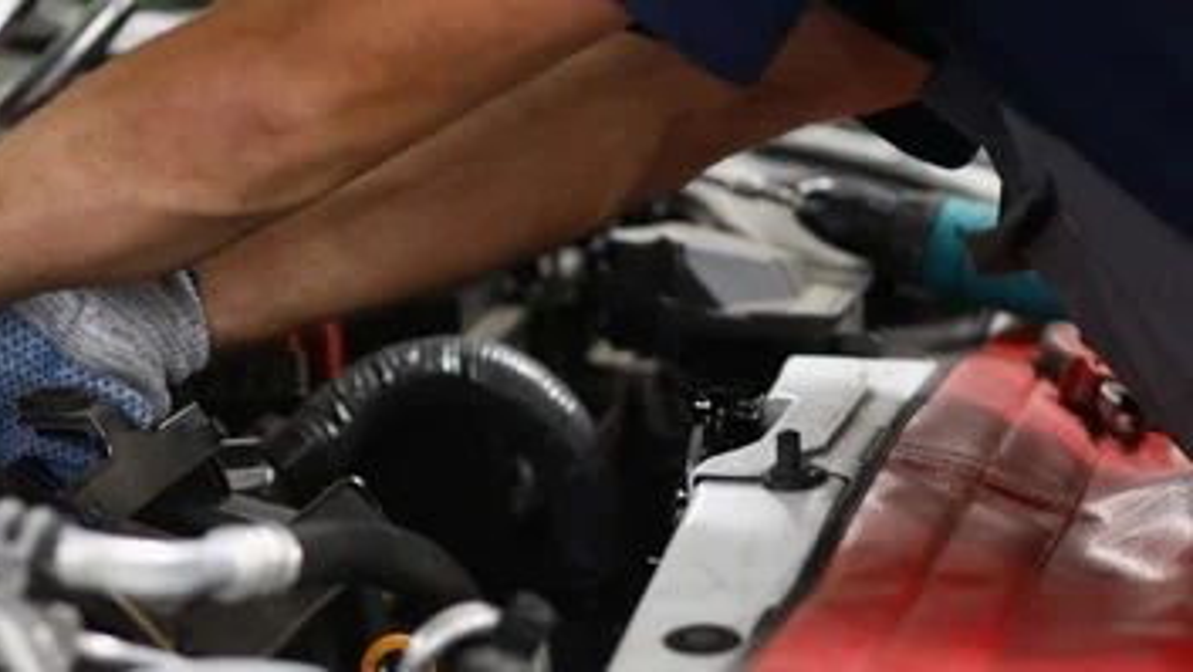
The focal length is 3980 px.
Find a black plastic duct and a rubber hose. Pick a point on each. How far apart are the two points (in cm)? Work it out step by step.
Black plastic duct: at (461, 454), depth ≈ 248.5 cm
Rubber hose: at (491, 379), depth ≈ 241.1 cm
Difference across the image ≈ 4.9 cm
Depth difference = 248.5 − 241.1 = 7.4 cm
Distance = √(difference across the image² + depth difference²) = √(4.9² + 7.4²) = 8.9 cm
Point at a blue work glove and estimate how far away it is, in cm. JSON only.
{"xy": [52, 356], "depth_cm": 209.0}
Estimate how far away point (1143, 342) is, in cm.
212.7
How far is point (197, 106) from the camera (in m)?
2.048
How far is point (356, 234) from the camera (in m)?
2.393
